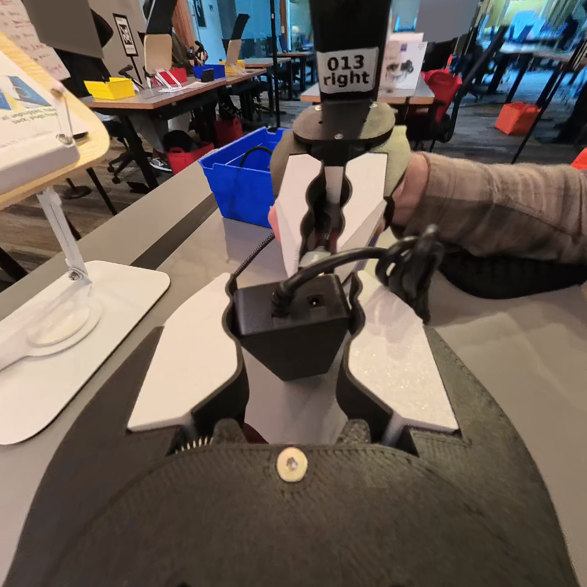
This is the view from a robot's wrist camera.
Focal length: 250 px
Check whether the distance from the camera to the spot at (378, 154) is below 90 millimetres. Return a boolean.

false

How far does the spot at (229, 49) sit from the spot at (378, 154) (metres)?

approx. 3.695 metres

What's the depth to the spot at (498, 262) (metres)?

approx. 0.320 metres

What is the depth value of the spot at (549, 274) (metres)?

approx. 0.310 metres

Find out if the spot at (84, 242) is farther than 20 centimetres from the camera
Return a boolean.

true

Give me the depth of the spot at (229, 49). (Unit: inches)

approx. 106.2 inches

